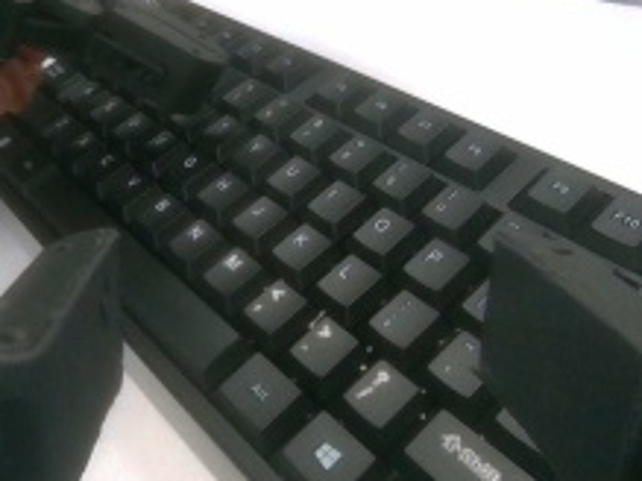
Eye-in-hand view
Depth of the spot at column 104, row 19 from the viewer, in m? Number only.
0.19
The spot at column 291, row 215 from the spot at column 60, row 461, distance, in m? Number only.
0.13
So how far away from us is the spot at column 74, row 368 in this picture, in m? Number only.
0.08
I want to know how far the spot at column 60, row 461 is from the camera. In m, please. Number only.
0.07
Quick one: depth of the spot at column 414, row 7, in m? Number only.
0.30
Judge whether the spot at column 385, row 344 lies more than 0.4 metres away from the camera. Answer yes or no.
no
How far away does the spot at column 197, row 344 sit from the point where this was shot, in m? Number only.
0.17
